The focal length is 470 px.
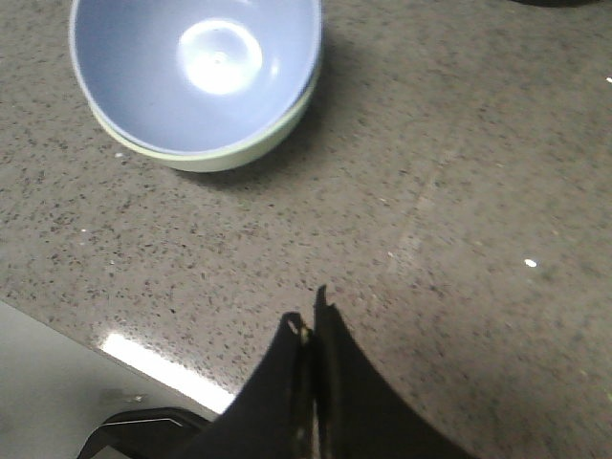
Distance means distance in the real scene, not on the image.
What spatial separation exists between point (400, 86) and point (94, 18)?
18.8cm

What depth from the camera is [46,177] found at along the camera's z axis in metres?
0.311

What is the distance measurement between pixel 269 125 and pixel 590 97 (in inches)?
8.23

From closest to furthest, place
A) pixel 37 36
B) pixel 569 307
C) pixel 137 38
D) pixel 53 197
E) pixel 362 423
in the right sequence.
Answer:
pixel 362 423
pixel 569 307
pixel 137 38
pixel 53 197
pixel 37 36

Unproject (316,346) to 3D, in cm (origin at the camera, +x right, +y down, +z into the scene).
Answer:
(0.3, 2.6, 9.5)

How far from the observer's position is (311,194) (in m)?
0.292

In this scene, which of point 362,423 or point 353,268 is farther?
point 353,268

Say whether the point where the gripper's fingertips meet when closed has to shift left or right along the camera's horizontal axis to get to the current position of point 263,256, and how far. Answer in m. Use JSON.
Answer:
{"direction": "left", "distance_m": 0.027}

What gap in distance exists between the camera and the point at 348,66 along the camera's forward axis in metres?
0.323

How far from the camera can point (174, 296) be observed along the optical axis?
0.277 metres

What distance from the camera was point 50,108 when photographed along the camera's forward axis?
33.0 centimetres

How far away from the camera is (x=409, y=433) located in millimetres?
66

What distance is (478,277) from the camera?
26.7 centimetres

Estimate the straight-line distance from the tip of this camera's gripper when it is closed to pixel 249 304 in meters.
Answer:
0.160

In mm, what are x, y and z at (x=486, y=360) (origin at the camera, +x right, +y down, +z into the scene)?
(97, 75, 252)

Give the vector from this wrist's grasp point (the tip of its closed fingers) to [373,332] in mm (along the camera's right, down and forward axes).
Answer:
(36, 31, 145)

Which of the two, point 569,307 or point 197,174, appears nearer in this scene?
point 569,307

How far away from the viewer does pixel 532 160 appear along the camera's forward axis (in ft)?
0.948

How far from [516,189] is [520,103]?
6.1cm

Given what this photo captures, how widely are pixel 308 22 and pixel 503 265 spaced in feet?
0.565

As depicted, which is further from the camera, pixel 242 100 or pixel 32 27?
pixel 32 27

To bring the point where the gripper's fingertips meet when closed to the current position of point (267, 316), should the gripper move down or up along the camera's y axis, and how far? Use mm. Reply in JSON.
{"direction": "down", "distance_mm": 24}

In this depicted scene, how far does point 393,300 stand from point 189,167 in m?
0.135

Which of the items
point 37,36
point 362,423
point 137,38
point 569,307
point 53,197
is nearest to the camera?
point 362,423

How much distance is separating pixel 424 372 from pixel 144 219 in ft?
0.615

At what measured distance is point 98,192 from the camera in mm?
304

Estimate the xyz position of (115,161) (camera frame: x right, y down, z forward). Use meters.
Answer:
(-0.124, -0.038, 0.312)
